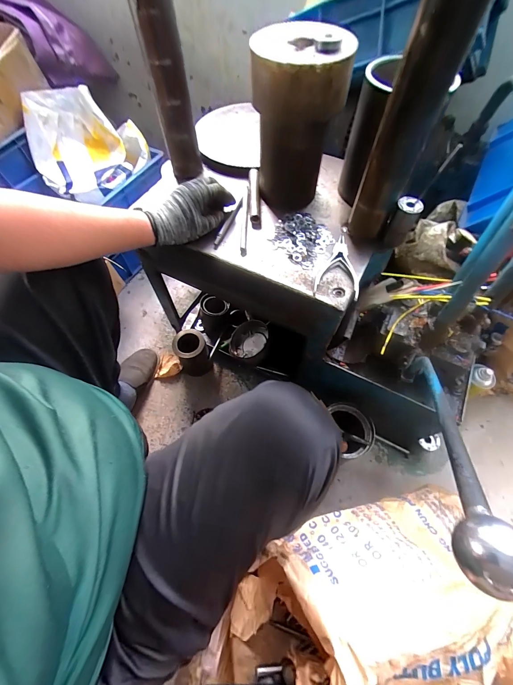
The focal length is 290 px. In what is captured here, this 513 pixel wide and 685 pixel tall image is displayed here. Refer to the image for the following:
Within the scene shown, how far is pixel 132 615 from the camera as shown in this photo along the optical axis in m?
0.290

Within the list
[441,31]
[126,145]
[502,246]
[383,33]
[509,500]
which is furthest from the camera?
[126,145]

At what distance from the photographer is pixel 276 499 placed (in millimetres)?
299

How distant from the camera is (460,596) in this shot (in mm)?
429

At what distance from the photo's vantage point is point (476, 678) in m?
0.405

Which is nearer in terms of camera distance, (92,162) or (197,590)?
(197,590)

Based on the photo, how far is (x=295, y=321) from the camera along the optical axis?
53.9 centimetres

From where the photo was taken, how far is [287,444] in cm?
31.3

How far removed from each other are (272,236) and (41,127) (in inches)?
33.28

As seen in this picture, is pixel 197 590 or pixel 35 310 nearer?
pixel 197 590

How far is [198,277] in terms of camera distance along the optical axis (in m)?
0.580

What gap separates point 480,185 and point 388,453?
65.5cm

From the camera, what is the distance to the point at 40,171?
893 millimetres

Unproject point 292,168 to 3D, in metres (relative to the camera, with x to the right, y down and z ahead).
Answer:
(0.074, -0.352, 0.586)

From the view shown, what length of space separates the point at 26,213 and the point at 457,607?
31.38 inches

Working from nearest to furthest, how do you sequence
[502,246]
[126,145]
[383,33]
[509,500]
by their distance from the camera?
1. [502,246]
2. [383,33]
3. [509,500]
4. [126,145]

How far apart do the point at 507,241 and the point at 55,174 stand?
3.807ft

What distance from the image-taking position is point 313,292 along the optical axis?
0.467m

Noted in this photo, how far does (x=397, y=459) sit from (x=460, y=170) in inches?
28.59

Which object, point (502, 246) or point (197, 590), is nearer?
point (197, 590)

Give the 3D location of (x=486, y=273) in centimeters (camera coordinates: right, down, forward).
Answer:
(31.7, -9.5, 39.8)

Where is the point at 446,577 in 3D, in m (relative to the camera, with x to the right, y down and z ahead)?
(0.299, 0.369, 0.456)

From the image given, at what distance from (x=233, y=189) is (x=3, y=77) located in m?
0.747
